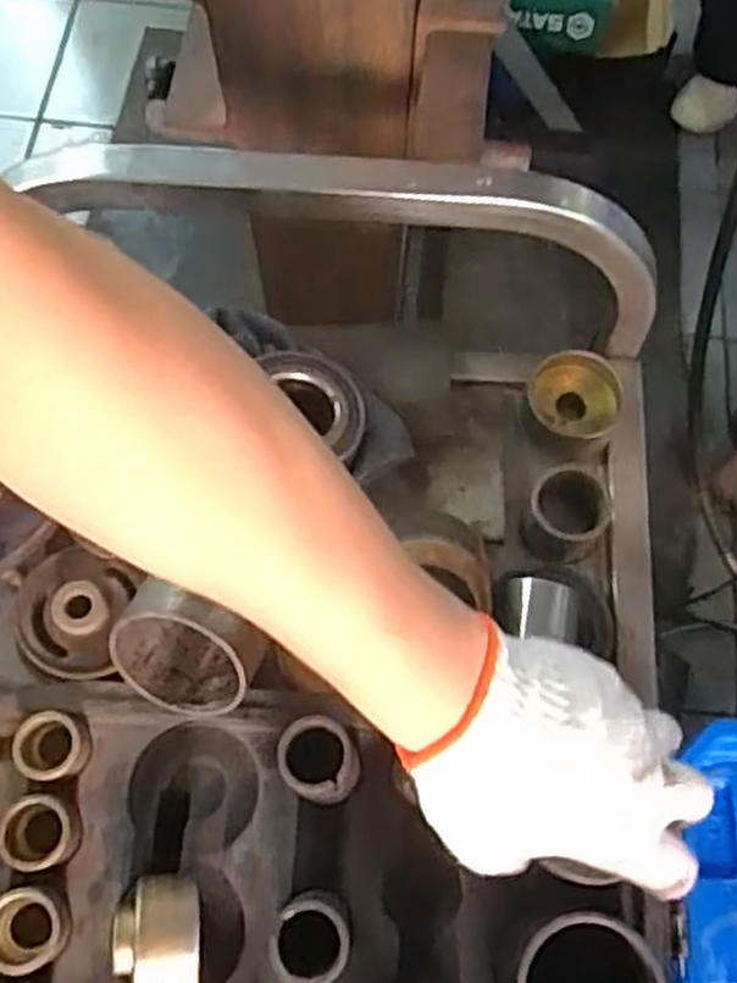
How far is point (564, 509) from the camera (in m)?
0.54
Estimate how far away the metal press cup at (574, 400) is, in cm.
58.6
